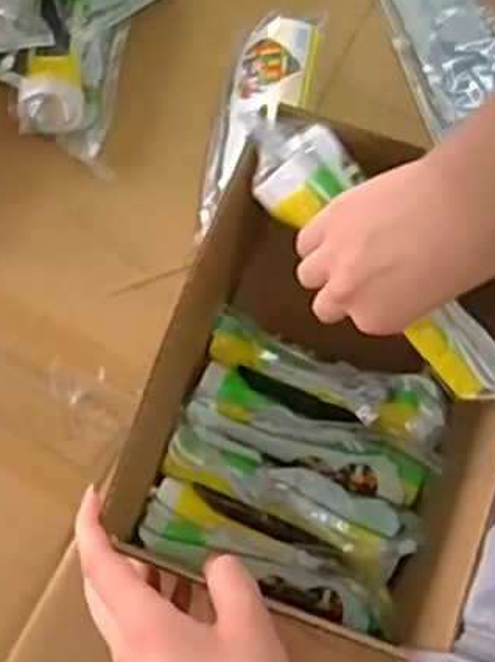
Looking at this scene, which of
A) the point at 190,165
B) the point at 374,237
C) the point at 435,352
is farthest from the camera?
the point at 190,165

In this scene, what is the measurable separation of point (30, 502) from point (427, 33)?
0.524 m

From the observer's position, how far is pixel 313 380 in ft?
2.025

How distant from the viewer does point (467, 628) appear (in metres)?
0.440

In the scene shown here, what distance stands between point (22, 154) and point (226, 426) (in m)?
0.286

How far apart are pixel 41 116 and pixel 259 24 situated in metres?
0.211

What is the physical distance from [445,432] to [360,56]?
371 millimetres

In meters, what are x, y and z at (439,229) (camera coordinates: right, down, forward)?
(0.086, -0.045, 0.394)

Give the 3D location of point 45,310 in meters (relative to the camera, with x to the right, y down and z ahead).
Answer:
(-0.156, -0.016, 0.685)

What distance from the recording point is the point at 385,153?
520mm

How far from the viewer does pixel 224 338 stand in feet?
2.081

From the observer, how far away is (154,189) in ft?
2.338

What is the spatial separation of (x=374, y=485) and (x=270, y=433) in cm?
7.8

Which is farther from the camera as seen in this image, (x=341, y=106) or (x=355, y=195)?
(x=341, y=106)

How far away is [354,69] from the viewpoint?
0.780m

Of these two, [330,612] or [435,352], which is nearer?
[435,352]

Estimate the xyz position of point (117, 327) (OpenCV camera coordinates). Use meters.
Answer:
(-0.100, -0.003, 0.681)

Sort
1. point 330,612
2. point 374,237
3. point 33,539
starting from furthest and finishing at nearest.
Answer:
point 33,539 → point 330,612 → point 374,237

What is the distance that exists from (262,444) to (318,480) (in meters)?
0.044

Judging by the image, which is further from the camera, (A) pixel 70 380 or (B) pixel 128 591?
(A) pixel 70 380

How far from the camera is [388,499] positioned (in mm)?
615

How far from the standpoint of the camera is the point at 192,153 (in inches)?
28.52

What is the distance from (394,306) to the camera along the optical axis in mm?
425
